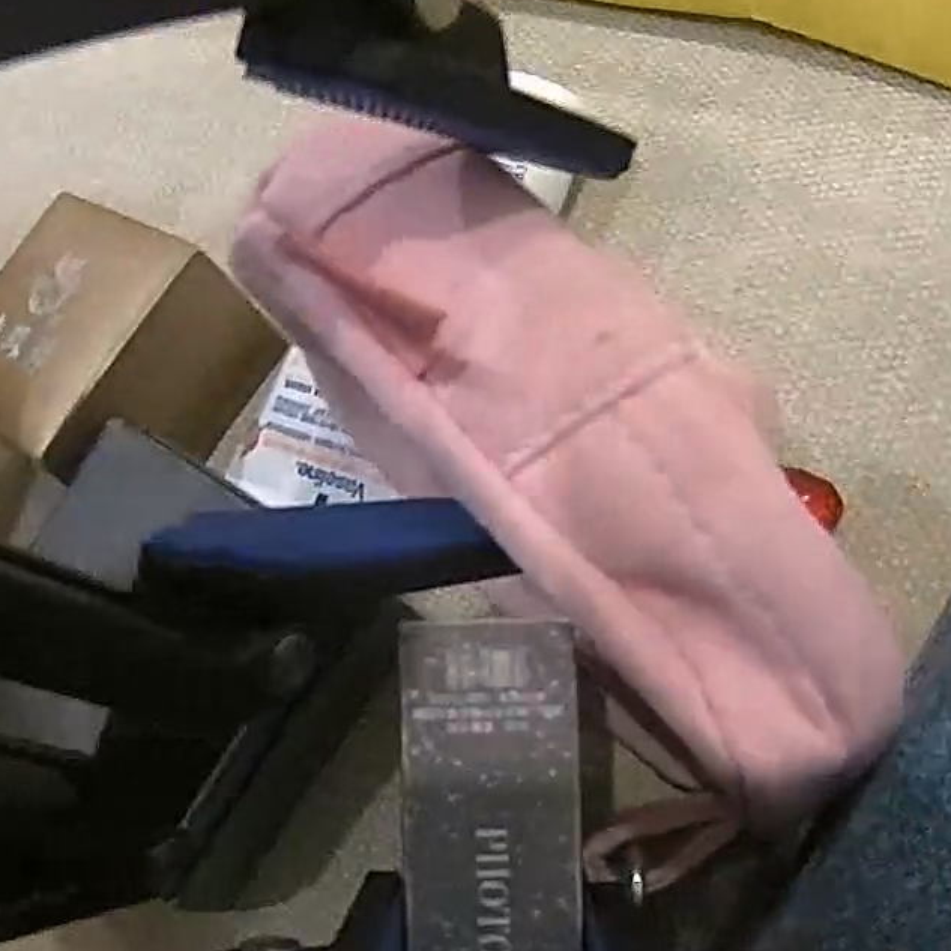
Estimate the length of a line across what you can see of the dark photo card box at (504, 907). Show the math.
True size ≈ 2.0 cm
Endpoints: (406, 907), (582, 907)
Size in pixels = 582 - 406 = 176 px
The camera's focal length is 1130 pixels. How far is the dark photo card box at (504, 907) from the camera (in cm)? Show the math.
Depth = focal length * true size / size in pixels = 1130 * 2.0 / 176 = 12.8 cm
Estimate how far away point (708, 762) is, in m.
0.14
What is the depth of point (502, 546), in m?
0.14
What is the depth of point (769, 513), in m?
0.14
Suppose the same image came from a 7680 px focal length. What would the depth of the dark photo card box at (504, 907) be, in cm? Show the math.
Depth = focal length * true size / size in pixels = 7680 * 2.0 / 176 = 87.3 cm
